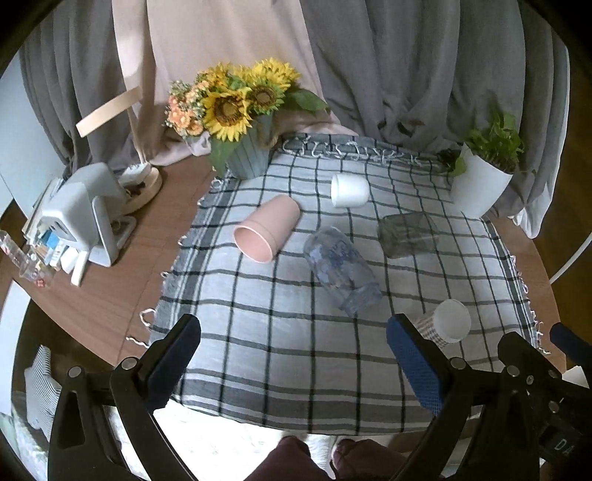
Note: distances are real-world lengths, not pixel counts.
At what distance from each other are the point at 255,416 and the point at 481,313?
38.8 cm

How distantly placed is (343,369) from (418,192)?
0.425 m

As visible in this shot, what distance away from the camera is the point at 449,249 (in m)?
0.366

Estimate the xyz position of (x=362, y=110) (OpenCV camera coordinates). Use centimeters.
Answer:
(16.9, -34.3, 46.2)

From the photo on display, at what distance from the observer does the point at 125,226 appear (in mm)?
427

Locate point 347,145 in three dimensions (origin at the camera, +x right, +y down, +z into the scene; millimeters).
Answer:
(142, -272, 534)

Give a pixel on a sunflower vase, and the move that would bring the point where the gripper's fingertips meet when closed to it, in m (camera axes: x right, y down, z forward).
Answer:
(246,155), offset (-0.099, -0.238, 0.320)

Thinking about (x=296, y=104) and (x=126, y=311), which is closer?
(x=126, y=311)

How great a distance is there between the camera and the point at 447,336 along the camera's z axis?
190 mm

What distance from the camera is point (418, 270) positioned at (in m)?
0.344

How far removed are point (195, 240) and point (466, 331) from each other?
0.443m

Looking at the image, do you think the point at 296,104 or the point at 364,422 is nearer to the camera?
the point at 364,422

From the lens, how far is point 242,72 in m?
0.315

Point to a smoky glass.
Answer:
[407, 235]

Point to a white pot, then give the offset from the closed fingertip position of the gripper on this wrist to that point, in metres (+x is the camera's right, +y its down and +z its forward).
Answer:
[481,185], offset (0.403, -0.174, 0.215)

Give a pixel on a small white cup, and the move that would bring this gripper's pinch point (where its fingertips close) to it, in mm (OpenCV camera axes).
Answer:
[350, 191], offset (104, -143, 261)

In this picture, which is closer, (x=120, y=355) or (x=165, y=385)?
(x=165, y=385)

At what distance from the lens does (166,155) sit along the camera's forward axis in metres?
0.596

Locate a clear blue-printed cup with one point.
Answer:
(342, 270)

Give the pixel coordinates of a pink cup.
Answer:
(267, 233)

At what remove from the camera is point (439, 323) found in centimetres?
20.1

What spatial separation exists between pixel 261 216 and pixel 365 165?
34.3 cm

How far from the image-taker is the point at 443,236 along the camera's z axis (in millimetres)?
387
